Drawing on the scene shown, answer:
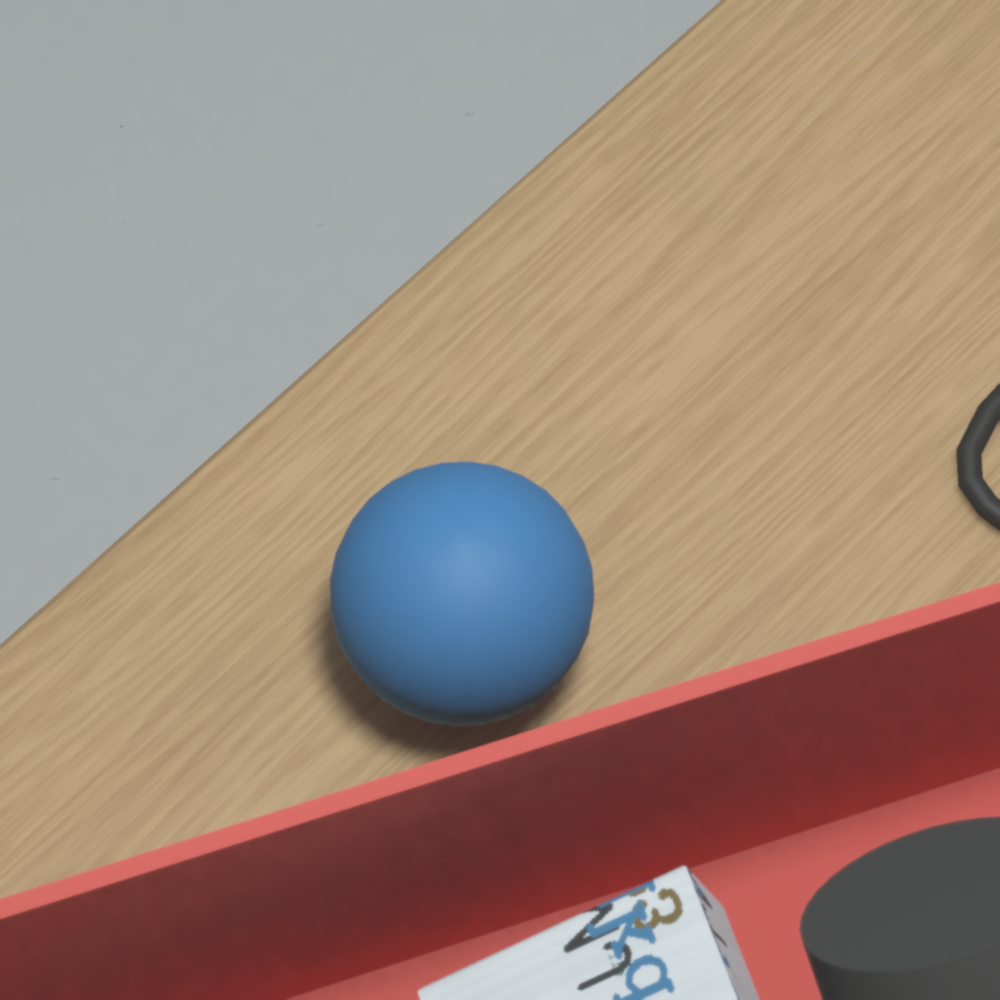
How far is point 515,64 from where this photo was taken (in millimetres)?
1938

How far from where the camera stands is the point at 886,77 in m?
1.07

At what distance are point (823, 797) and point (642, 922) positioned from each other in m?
0.12

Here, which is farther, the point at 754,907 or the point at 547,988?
the point at 754,907

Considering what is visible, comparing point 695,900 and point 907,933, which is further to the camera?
point 695,900

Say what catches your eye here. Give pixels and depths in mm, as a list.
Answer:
- ball (462,593): 929 mm

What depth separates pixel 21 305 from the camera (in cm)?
187.7

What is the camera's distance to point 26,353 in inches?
73.46

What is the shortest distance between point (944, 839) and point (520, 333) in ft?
0.89

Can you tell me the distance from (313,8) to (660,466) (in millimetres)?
978

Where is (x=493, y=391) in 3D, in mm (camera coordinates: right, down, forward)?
(-2, -29, 1024)

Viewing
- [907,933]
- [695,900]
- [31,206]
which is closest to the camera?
[907,933]

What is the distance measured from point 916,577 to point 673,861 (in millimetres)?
107

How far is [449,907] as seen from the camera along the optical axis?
928 mm

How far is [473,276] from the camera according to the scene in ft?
3.41

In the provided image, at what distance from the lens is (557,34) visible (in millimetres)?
1946

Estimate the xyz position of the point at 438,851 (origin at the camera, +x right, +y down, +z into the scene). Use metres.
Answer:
(-0.014, 0.082, 0.890)

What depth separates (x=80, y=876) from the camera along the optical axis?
0.84 meters
